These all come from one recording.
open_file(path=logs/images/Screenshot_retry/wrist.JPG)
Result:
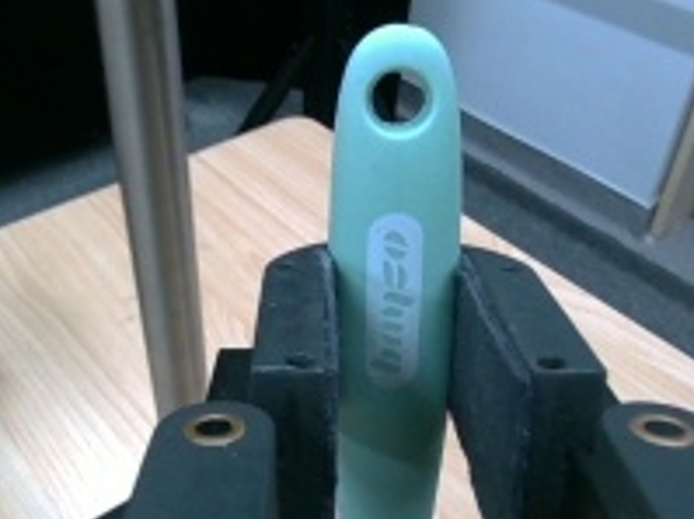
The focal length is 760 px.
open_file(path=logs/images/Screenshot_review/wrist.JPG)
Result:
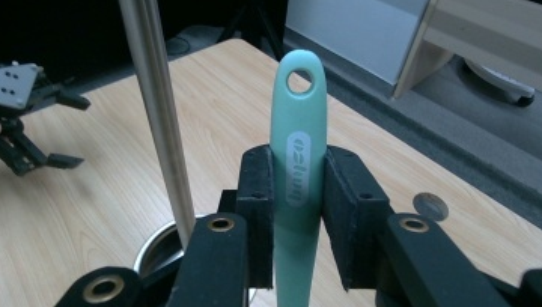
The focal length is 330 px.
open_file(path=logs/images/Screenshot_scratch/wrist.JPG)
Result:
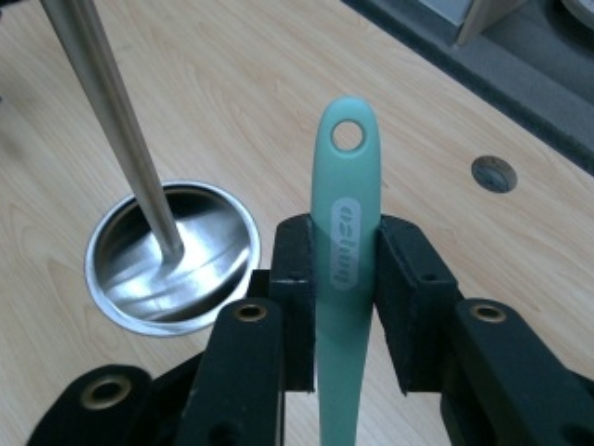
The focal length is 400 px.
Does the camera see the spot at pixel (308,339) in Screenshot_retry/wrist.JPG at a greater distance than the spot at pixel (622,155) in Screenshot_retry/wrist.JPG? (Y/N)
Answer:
N
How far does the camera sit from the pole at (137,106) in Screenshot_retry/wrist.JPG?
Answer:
Its depth is about 17.3 centimeters.
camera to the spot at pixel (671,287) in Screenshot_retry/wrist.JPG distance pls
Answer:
I'd say 157.0 centimeters.
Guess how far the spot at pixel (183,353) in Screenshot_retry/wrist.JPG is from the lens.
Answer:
23.4 centimeters from the camera.
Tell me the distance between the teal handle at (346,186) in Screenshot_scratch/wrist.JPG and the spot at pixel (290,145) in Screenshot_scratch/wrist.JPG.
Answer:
It's about 33.7 centimeters.
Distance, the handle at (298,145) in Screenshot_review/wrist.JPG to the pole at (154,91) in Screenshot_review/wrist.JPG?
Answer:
I'd say 12.2 centimeters.
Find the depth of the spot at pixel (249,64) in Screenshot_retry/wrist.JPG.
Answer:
202.8 centimeters from the camera.
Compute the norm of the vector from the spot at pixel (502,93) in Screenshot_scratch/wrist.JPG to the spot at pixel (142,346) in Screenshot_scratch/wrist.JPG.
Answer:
Approximately 147.3 centimeters.
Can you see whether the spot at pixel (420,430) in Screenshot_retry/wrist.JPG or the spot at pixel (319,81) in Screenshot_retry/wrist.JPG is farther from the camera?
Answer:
The spot at pixel (319,81) in Screenshot_retry/wrist.JPG, I'd say.
